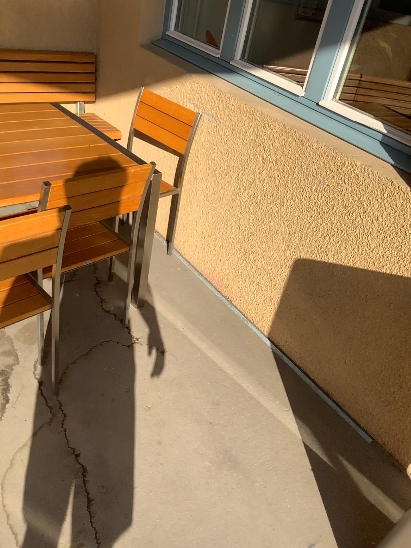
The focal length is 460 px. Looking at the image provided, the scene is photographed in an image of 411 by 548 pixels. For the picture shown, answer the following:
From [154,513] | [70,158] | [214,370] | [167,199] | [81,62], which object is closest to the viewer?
[154,513]

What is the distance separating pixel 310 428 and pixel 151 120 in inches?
69.4

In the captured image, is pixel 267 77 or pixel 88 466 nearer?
pixel 88 466

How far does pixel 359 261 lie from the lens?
5.80 feet

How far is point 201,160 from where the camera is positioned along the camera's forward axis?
243 cm

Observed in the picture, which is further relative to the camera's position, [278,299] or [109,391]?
[278,299]

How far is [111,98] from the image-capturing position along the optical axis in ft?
10.1

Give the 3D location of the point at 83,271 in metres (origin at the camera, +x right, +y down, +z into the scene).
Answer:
(-0.66, 0.00, 2.44)

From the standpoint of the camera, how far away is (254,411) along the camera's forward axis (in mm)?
1916

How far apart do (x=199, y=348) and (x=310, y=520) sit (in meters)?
0.86

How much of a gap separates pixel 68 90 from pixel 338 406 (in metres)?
2.55

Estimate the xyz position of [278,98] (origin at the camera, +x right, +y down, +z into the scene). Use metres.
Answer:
(0.33, -0.79, 2.07)

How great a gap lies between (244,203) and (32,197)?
3.47 ft

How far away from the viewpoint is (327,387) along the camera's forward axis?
80.9 inches

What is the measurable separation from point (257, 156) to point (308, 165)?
0.31 meters

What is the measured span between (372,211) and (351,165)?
0.64 ft

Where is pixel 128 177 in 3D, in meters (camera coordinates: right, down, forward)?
(-0.29, -0.35, 1.68)

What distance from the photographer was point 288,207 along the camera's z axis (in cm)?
200

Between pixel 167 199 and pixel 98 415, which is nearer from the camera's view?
pixel 98 415

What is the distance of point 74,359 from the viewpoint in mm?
1965

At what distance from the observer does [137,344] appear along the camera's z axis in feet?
6.91

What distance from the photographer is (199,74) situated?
7.60ft

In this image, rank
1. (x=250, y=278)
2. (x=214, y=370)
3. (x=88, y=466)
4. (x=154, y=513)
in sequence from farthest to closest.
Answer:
1. (x=250, y=278)
2. (x=214, y=370)
3. (x=88, y=466)
4. (x=154, y=513)
